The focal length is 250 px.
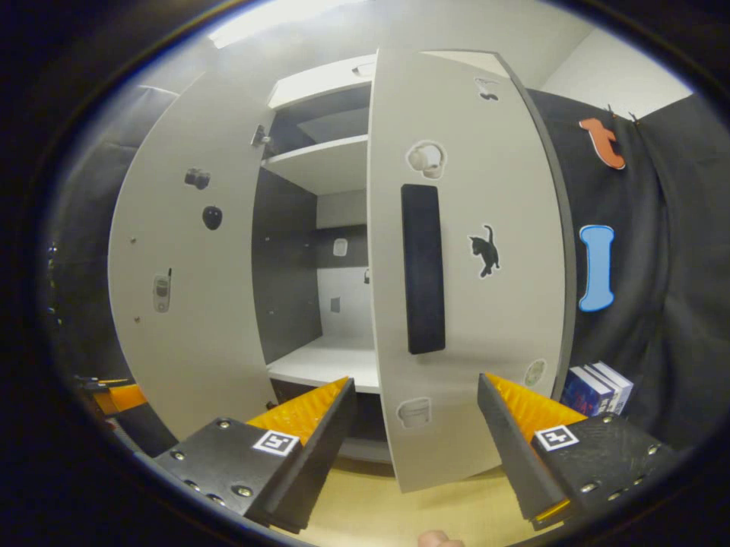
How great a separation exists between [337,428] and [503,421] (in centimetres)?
8.4

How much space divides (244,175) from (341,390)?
42.2cm

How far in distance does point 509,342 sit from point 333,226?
1.794 ft

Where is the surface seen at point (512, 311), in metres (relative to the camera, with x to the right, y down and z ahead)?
(0.182, 0.054, 0.259)

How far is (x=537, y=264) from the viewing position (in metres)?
0.254

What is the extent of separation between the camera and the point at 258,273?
45.3 cm

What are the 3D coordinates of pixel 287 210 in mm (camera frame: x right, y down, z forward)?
(-190, -168, 543)

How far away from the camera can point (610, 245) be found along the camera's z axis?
0.474m

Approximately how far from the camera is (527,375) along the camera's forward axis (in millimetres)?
256

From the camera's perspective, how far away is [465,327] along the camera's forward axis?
0.266 m

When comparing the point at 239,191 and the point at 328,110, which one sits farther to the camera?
the point at 328,110

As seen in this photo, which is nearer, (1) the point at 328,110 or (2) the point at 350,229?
(1) the point at 328,110

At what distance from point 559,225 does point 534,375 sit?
24.7 centimetres

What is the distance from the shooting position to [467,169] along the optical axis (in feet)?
0.861

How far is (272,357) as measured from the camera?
18.50 inches

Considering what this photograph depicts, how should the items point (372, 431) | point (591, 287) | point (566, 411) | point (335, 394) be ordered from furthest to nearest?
point (591, 287) → point (372, 431) → point (335, 394) → point (566, 411)

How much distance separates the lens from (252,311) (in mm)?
416

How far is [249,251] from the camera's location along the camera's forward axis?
41.4 centimetres

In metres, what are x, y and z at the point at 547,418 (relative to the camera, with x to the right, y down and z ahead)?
(0.078, 0.076, 0.068)

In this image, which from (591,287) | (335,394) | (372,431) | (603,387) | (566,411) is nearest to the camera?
(566,411)

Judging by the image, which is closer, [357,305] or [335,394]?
[335,394]

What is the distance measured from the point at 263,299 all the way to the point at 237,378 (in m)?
0.186

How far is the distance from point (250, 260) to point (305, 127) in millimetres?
417
